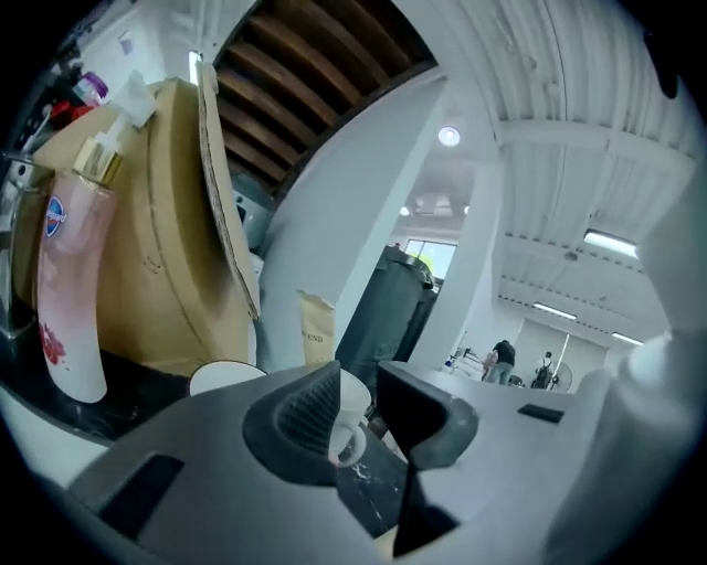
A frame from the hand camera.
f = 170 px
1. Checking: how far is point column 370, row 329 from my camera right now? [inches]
30.6 in
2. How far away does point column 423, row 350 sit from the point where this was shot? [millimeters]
1066 mm
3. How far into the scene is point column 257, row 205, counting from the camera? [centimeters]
93.1 cm
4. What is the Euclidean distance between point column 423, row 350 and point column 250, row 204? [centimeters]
149.7 cm
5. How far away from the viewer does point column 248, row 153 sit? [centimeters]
123.1 cm
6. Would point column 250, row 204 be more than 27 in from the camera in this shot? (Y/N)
Y
